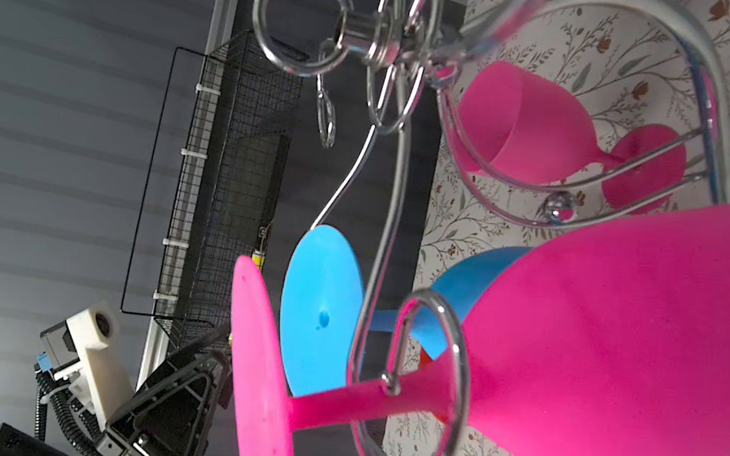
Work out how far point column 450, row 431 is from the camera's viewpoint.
4.3 in

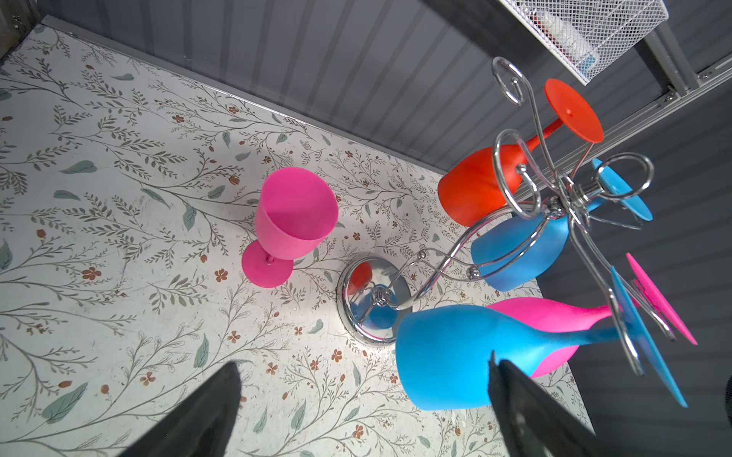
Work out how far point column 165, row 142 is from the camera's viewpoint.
15.2 in

